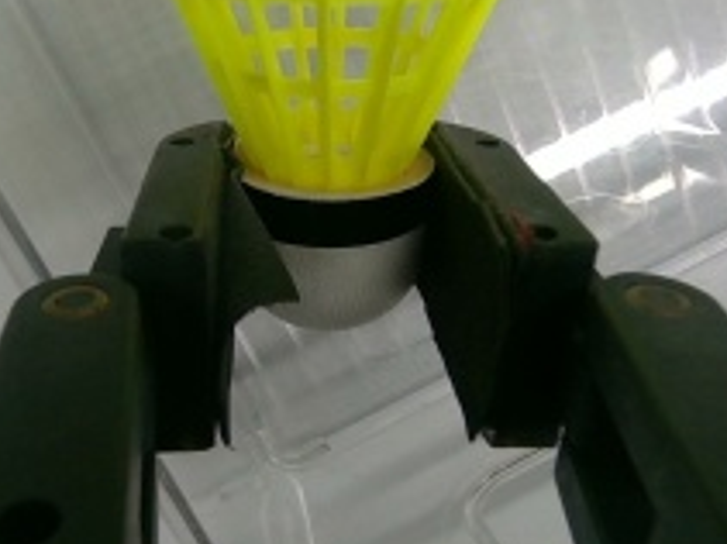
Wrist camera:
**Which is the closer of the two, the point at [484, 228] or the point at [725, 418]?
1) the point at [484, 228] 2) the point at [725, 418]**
2

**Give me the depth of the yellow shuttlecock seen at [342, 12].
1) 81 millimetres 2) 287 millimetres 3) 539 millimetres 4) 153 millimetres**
1

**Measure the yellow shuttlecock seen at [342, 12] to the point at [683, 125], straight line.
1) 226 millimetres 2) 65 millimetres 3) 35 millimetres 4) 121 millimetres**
4

